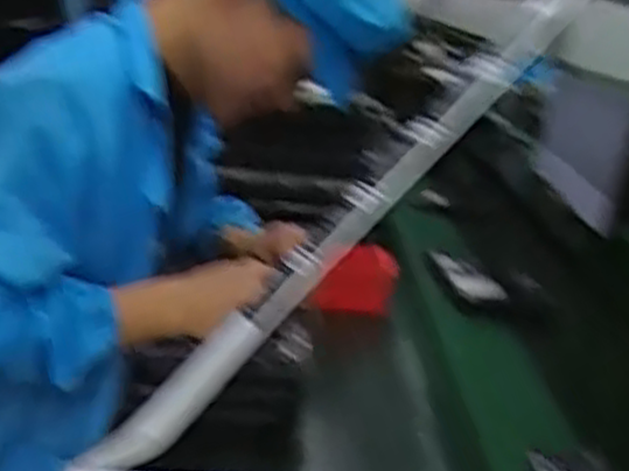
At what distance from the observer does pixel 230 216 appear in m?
1.149

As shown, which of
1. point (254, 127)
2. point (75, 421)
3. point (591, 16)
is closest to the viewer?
point (591, 16)

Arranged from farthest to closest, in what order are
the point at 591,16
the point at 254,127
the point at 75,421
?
the point at 254,127 → the point at 75,421 → the point at 591,16

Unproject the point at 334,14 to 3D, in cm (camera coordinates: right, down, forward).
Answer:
(1.9, -21.5, 85.1)

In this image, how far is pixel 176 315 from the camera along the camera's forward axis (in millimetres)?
867

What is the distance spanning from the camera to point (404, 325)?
115.3 cm

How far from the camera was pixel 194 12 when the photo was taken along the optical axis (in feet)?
2.946

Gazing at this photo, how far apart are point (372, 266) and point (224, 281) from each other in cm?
42.0

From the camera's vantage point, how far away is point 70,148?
79.7cm

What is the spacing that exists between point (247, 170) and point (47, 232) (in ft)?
1.983

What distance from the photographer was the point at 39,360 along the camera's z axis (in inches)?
31.73

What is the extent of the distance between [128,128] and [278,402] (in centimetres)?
32.9

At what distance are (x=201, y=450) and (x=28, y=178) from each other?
32.0 centimetres

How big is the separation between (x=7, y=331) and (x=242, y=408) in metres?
0.261

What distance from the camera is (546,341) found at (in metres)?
1.342

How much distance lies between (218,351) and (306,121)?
618 mm

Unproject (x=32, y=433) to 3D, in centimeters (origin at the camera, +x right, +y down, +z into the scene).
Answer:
(-27.8, 19.5, 85.1)

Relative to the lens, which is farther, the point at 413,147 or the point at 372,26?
the point at 372,26

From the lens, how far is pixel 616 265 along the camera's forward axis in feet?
4.656

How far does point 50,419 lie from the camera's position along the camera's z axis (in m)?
0.847

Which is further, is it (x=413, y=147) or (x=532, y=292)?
(x=532, y=292)

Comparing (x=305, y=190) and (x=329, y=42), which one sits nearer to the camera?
(x=329, y=42)

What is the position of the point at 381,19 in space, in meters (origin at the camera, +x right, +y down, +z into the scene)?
(0.068, -0.223, 0.905)
